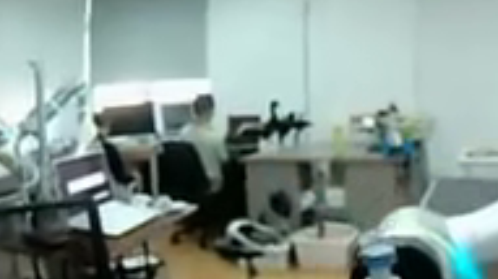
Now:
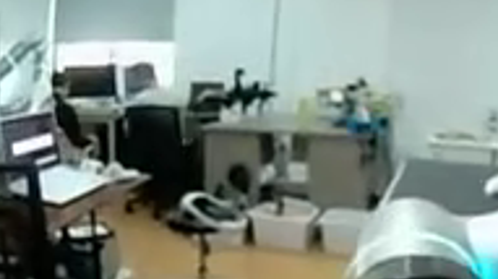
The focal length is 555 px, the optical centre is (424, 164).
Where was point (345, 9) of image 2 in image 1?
[372, 37]
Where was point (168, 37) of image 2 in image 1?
[202, 74]
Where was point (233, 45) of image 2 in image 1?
[266, 78]
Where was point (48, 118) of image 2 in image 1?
[98, 158]
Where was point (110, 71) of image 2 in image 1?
[148, 109]
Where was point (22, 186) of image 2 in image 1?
[82, 220]
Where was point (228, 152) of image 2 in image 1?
[268, 181]
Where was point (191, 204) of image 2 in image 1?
[237, 231]
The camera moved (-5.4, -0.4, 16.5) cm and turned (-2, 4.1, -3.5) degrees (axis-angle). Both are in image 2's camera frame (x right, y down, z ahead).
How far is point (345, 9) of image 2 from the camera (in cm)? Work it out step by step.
Match in image 1: (372, 37)
Lens distortion: too large to triangulate
Depth ≈ 467.2 cm
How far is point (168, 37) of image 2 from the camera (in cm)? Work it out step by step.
Match in image 1: (202, 74)
Lens distortion: too large to triangulate
Depth ≈ 486.0 cm
